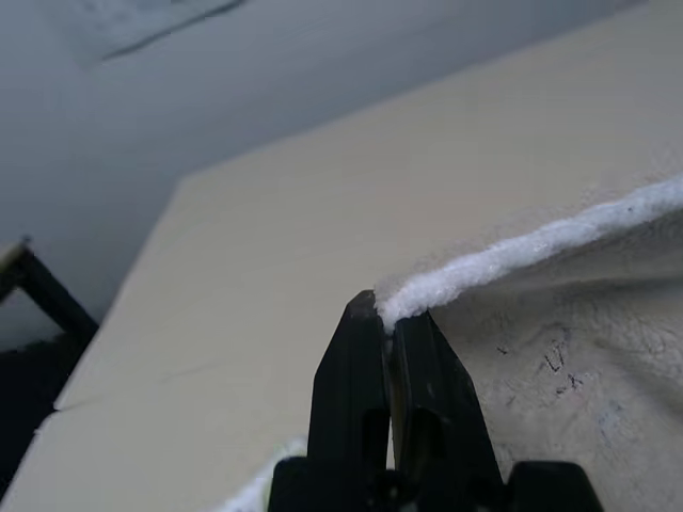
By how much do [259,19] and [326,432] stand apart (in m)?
1.045

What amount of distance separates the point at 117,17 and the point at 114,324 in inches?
30.15

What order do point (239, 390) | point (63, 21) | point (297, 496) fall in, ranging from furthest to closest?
point (63, 21)
point (239, 390)
point (297, 496)

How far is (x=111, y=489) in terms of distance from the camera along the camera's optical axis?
30.6 centimetres

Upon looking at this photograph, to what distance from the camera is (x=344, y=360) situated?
0.267 feet

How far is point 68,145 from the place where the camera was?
1.062 meters

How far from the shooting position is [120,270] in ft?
4.273

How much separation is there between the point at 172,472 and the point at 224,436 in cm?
4.2

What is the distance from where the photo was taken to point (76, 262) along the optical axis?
1.283 m

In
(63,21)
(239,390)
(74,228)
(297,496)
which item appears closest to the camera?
(297,496)

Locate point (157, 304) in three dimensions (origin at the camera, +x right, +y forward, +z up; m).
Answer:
(-0.215, 0.496, -0.052)

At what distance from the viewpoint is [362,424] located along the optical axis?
0.225 ft

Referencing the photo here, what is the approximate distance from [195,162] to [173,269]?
2.062 ft

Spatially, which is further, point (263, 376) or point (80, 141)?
point (80, 141)

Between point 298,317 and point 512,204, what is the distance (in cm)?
23.9

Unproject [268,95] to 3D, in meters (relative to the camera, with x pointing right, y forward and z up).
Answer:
(-0.173, 1.014, 0.397)

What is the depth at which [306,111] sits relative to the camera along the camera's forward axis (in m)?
1.033

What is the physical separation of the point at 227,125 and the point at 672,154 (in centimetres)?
91.4

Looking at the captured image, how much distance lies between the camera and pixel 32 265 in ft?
3.461

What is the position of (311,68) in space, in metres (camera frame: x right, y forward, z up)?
(-0.068, 0.985, 0.449)

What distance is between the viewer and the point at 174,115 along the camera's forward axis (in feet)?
3.392

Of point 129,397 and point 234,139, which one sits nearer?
point 129,397
